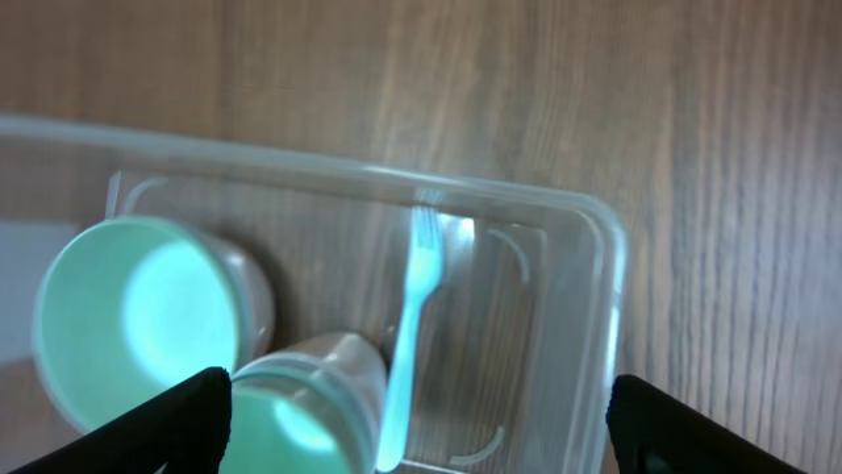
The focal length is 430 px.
**Question:** What's the spacing between the jaw tips and the container near column 519, row 333? I need it in m. No need to be exact.
**Answer:** Distance is 0.17 meters.

